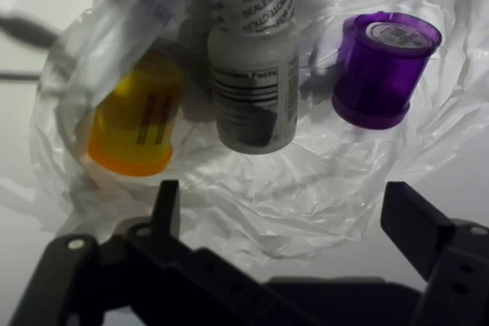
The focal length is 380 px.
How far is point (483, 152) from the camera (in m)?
0.361
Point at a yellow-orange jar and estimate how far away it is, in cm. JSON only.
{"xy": [137, 124], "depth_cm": 19.6}
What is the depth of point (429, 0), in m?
0.205
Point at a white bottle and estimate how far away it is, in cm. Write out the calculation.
Position in the image: (253, 88)
Endpoints: (210, 67), (299, 67)
Size in the image = 299 − 210 = 89 px
True size ≈ 4.4 cm
Distance = focal length × true size / size in the image = 380 × 4.4 / 89 = 18.8 cm
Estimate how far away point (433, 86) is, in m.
0.250
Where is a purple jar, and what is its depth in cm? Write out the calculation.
Position in the image: (380, 74)
Endpoints: (372, 129), (396, 13)
Size in the image = √((396 − 372)² + (129 − 13)²) = 118 px
True size ≈ 6.5 cm
Distance = focal length × true size / size in the image = 380 × 6.5 / 118 = 20.9 cm
